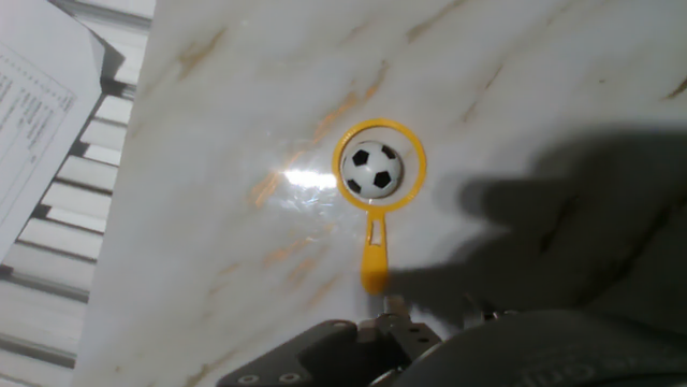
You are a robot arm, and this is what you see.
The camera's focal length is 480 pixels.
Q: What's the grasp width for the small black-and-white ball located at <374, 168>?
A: Around 3.6 centimeters across.
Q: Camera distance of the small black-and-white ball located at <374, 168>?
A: Looks like 27.8 centimeters.
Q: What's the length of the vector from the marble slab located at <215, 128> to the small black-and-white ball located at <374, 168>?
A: My estimate is 11.4 centimeters.
